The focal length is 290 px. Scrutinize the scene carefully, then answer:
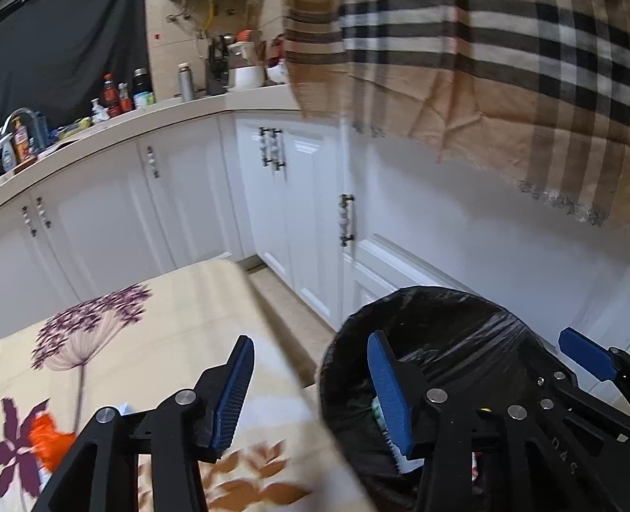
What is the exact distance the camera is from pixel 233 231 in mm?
1141

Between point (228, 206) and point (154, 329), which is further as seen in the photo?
point (228, 206)

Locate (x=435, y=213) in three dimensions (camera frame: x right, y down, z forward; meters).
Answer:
(0.185, -0.067, 0.407)

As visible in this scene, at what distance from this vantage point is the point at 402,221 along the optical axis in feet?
1.55

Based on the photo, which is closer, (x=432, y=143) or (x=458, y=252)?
(x=432, y=143)

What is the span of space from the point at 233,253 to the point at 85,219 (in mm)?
641

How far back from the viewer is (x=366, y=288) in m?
0.63

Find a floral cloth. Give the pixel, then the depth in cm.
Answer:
(158, 331), 21.4 cm

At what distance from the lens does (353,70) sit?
34.6cm

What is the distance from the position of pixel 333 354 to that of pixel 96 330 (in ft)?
0.81

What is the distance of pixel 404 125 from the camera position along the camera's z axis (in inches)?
12.48

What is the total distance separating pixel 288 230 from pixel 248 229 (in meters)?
0.36

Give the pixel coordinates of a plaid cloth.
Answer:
(492, 53)

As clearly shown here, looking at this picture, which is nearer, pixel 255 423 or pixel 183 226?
pixel 255 423

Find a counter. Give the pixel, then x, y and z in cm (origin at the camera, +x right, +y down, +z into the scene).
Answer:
[121, 127], at (-60.2, -41.4, 67.4)

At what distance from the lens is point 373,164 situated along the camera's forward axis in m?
0.48

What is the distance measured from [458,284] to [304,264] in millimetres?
523

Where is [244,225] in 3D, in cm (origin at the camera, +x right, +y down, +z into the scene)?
(-29.3, -12.9, 115.5)

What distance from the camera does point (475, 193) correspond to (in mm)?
334

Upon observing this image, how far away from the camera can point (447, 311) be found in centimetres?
34.0

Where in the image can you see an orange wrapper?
(49, 440)
